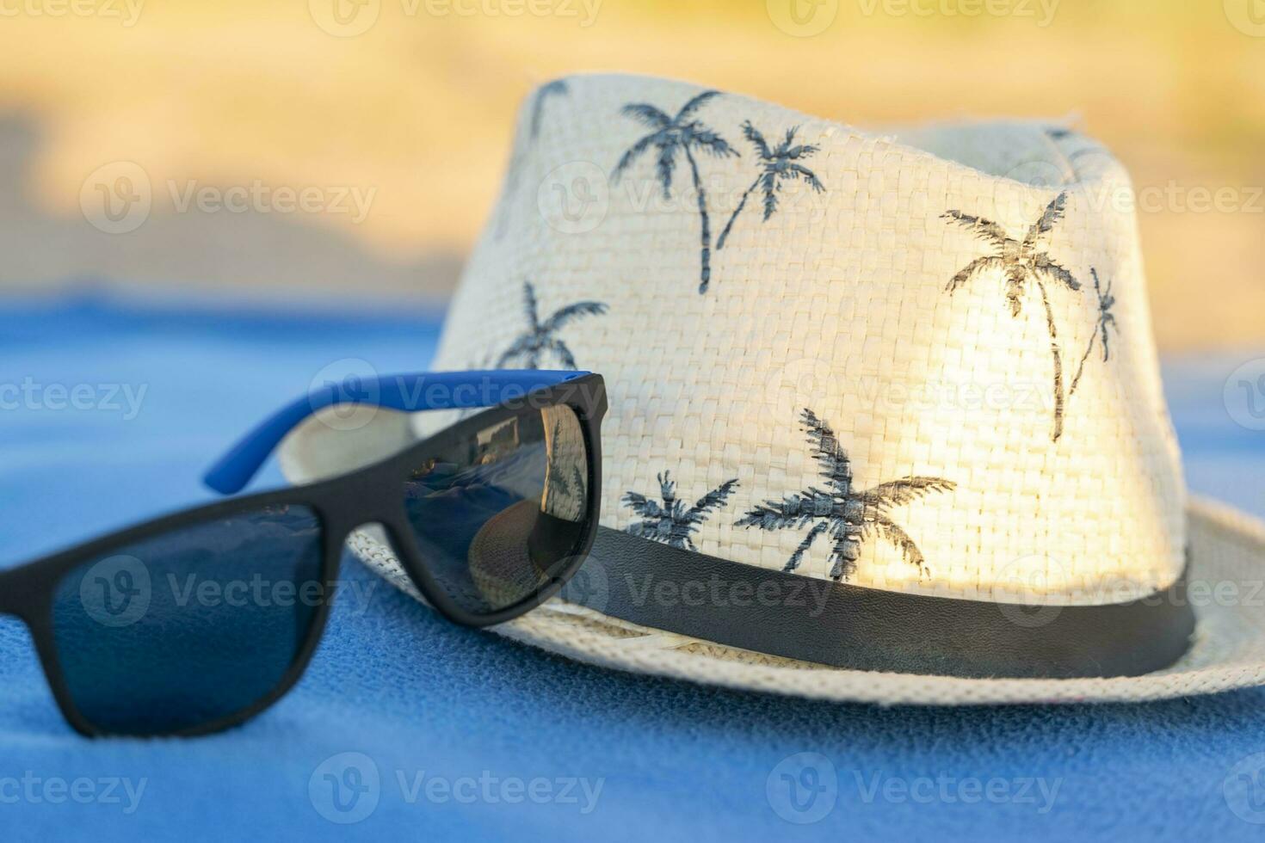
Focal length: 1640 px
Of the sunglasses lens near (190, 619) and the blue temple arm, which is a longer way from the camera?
blue temple arm

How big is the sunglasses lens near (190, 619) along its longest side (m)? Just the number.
0.058

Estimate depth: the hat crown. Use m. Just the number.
0.376

